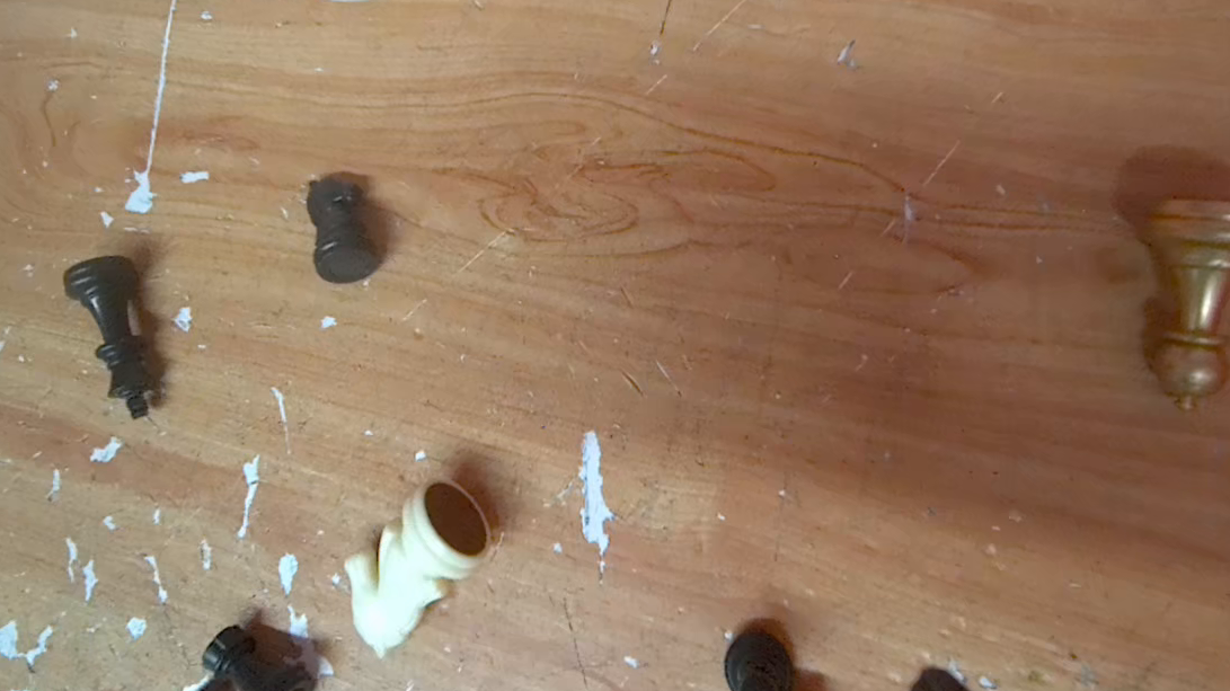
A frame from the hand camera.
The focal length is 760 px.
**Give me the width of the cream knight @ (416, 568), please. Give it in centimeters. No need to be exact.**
It's about 2 cm across.

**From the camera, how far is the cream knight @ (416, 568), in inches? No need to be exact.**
The depth is 7 in.

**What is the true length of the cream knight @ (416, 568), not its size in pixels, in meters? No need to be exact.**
It comes to about 0.04 m.

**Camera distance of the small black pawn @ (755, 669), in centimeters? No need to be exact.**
Estimated at 18 cm.

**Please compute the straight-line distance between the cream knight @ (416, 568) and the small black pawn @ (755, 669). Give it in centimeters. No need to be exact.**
8 cm or so.

